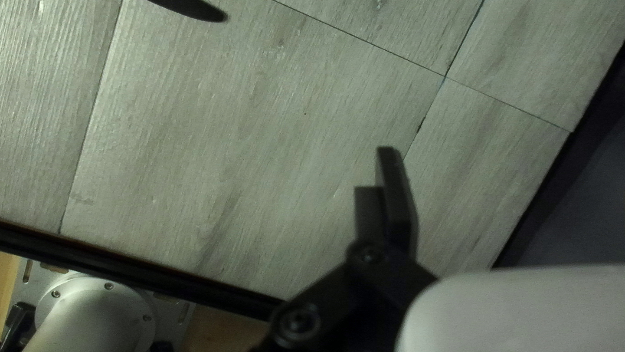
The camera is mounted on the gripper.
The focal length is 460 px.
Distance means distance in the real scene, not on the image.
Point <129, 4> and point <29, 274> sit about 30.9 cm from each other.
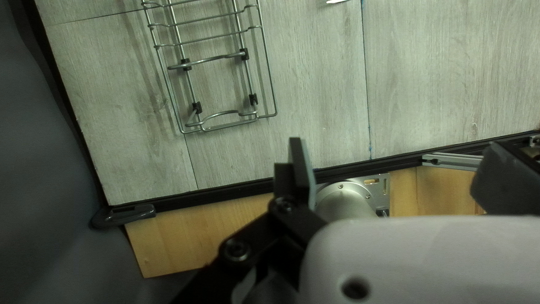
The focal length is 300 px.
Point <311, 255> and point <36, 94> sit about 52.8 cm from each other.
